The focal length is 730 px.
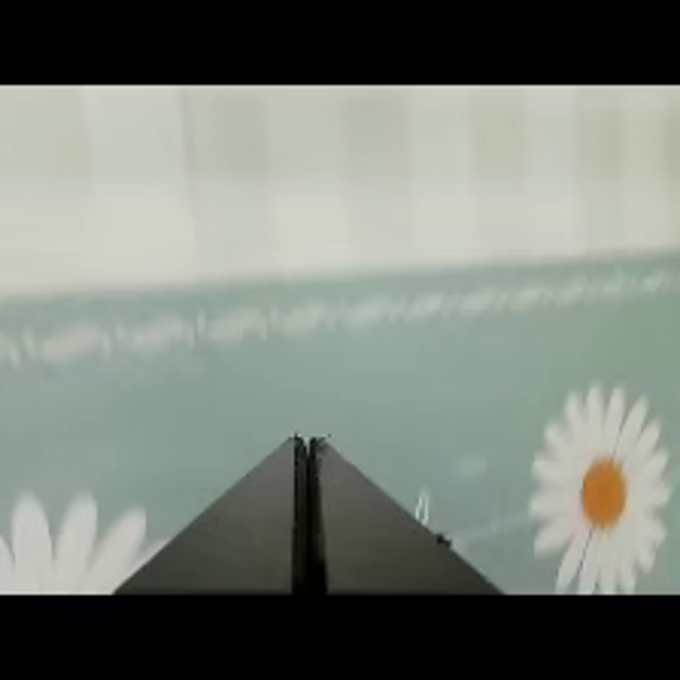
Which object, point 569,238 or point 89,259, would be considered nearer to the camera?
point 89,259

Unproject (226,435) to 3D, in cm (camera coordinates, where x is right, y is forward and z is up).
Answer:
(-3.9, 31.6, -3.6)

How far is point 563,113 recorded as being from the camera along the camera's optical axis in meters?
0.412

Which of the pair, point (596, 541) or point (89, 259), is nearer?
point (89, 259)

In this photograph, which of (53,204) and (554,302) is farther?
(554,302)

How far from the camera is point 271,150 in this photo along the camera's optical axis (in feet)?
1.058

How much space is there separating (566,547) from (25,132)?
1.147 feet

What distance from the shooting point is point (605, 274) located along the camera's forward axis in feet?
1.403

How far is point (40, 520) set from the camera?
28.1cm

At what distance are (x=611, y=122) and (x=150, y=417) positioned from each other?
0.321 m

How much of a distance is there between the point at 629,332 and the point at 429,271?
0.154 metres

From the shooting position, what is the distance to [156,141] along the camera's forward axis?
0.297 m

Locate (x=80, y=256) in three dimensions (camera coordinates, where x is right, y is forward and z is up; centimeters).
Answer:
(-9.2, 28.5, 3.7)

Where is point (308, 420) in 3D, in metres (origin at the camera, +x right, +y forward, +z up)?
(-0.004, 0.336, -0.032)

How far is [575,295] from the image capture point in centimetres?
41.6

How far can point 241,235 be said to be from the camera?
1.042 feet

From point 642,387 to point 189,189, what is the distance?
304mm

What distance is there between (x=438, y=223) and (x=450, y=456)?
0.394 ft

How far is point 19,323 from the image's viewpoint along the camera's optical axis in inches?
10.84

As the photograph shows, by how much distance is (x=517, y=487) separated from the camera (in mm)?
400

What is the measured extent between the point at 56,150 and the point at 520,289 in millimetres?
244
